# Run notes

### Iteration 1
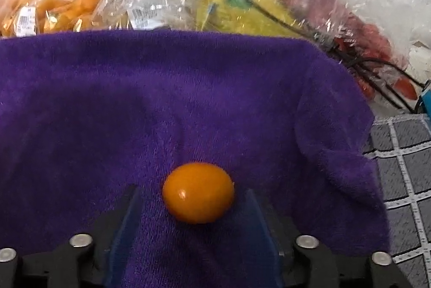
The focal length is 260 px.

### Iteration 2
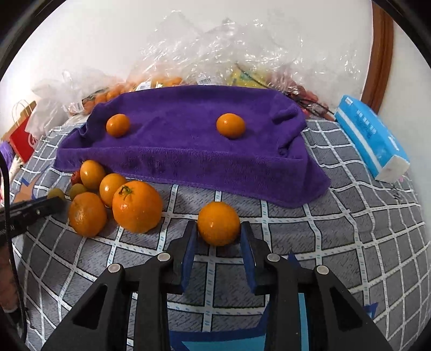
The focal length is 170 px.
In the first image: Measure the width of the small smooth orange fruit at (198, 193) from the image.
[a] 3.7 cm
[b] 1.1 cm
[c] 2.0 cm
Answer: [a]
